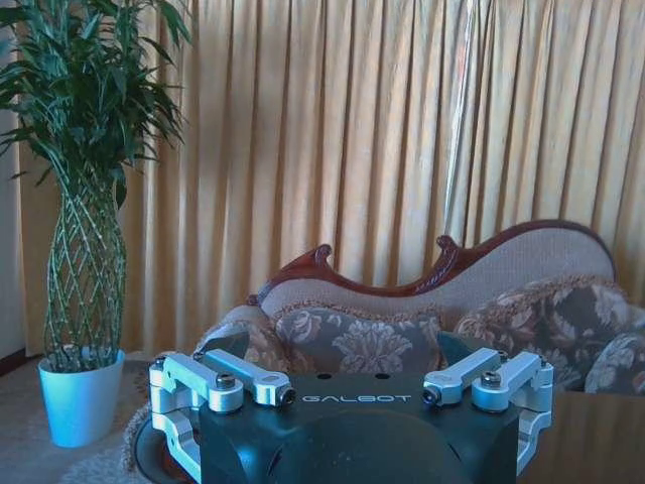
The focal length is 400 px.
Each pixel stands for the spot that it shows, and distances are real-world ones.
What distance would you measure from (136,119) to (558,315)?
6.170ft

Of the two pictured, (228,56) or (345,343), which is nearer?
(345,343)

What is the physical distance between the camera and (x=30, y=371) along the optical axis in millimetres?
2307

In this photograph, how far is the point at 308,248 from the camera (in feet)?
7.843

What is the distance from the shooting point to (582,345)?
60.63 inches

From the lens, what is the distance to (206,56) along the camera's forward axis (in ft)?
7.411

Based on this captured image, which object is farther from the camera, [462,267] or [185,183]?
[185,183]

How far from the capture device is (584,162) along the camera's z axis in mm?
2341

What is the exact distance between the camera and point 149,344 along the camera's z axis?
2.448 meters

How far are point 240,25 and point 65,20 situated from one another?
96.6 cm

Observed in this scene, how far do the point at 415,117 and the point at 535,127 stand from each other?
0.721 meters

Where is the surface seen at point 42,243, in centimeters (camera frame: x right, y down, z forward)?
(-167.5, -2.5, 234.6)

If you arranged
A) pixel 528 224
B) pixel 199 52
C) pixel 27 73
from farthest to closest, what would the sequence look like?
pixel 199 52, pixel 528 224, pixel 27 73

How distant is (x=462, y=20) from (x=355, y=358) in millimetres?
1957

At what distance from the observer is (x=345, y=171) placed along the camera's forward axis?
7.657ft

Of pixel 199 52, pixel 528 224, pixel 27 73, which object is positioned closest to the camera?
pixel 27 73

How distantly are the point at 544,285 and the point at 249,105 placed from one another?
179.1 cm

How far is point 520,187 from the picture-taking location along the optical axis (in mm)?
2370

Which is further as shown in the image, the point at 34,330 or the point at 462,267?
the point at 34,330

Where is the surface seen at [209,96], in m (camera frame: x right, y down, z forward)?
(-0.664, -0.875, 2.287)

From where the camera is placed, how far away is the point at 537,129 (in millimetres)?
2328

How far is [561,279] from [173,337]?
2117 millimetres

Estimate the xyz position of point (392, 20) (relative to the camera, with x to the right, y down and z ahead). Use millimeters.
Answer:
(389, -1287, 2236)
